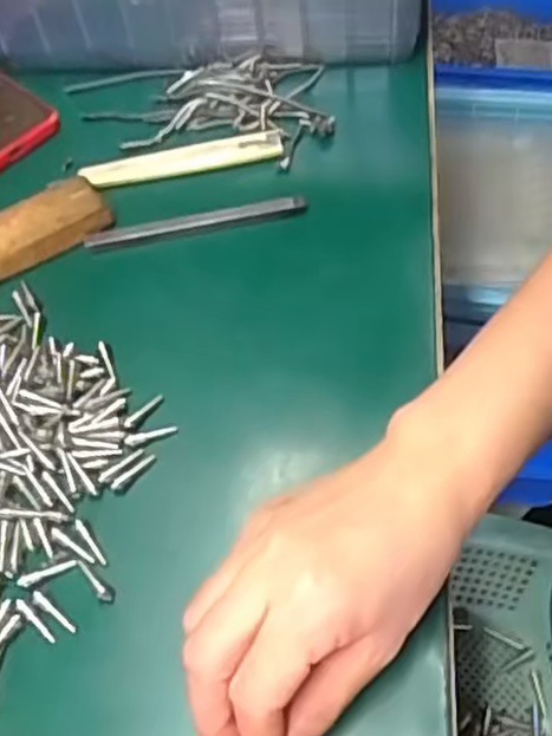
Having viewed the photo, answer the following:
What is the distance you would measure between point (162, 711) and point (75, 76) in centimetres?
39.8

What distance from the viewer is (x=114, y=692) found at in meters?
0.337

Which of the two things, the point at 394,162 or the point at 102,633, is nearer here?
the point at 102,633

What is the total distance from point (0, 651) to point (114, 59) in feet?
1.196

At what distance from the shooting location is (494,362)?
0.342m

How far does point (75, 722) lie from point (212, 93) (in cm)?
36.5

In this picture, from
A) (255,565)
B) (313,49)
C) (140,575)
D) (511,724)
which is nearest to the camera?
(255,565)

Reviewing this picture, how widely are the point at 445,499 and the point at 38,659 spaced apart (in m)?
0.178

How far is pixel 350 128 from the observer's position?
539 millimetres

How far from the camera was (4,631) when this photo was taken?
34.8 centimetres

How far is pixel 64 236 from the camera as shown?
0.457m

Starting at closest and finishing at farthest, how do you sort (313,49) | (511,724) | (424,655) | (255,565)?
(255,565) → (424,655) → (511,724) → (313,49)

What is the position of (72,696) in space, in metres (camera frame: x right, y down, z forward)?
(-0.081, 0.131, 0.337)

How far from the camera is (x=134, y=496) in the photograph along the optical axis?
380 millimetres

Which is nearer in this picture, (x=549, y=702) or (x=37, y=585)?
(x=37, y=585)

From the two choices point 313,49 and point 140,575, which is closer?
point 140,575

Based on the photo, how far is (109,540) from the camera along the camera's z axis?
0.370m

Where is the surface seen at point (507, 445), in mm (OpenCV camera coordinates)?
(95, 32, 332)

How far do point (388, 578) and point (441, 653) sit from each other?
5.8cm

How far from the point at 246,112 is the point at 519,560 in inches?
12.14

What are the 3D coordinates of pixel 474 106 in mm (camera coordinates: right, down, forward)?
(217, -285, 879)

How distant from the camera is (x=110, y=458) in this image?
0.390 metres

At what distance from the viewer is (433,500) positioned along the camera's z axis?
1.032 feet
